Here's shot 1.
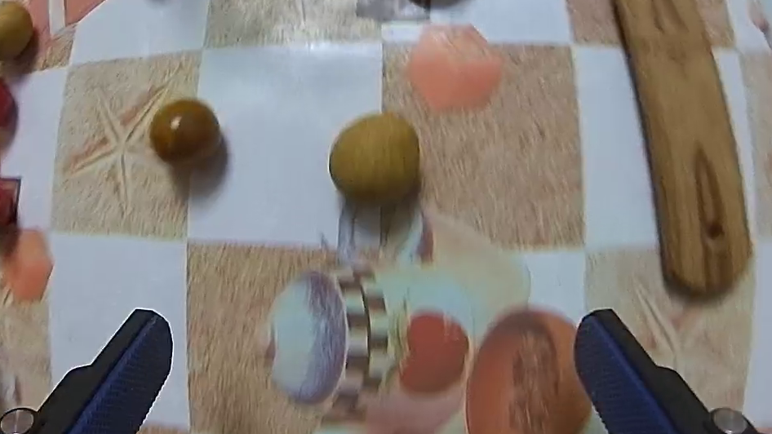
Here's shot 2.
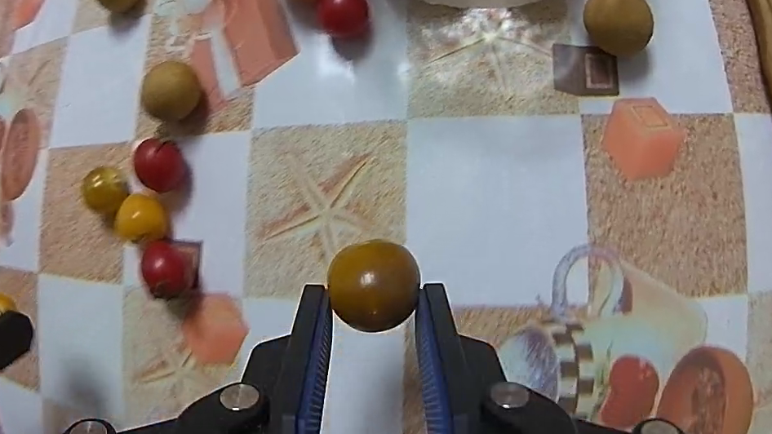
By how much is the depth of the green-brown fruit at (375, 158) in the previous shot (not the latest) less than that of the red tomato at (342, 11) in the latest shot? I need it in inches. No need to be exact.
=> 2 inches.
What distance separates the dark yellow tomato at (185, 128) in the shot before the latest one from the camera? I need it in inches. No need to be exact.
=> 6 inches.
